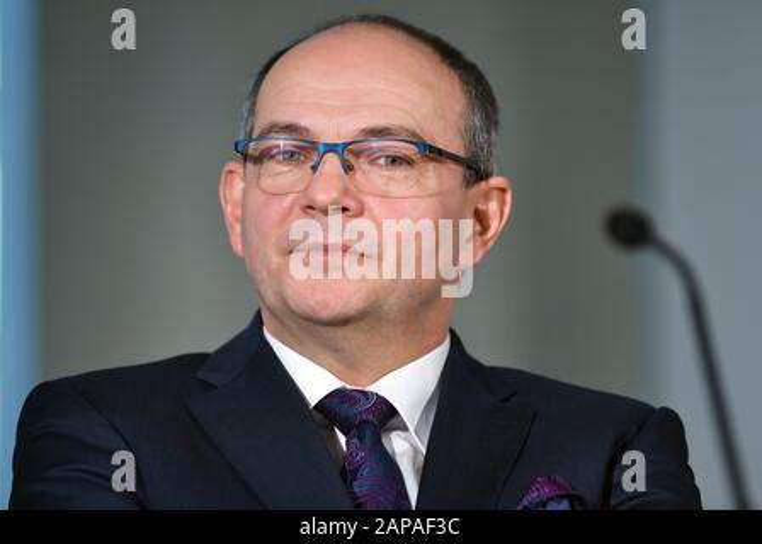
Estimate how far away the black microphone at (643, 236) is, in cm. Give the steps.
Edges: (609, 208), (750, 505)
Physical size across the view ≈ 19.3 cm
Size in the image = √((750 − 609)² + (505 − 208)²) = 329 px
Focal length ≈ 5000 px
Depth = focal length × physical size / size in the image = 5000 × 19.3 / 329 = 293.3 cm
